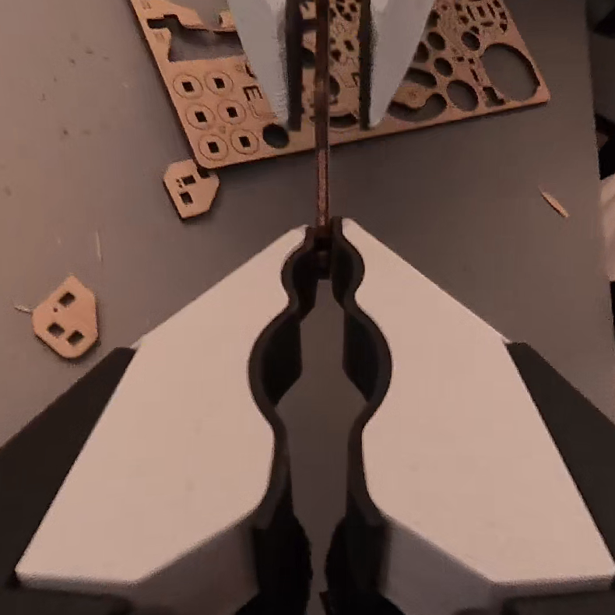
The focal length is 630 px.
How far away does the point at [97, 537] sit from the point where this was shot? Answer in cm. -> 7.1 centimetres.
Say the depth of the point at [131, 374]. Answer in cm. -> 9.2 centimetres.
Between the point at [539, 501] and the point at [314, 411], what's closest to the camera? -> The point at [539, 501].
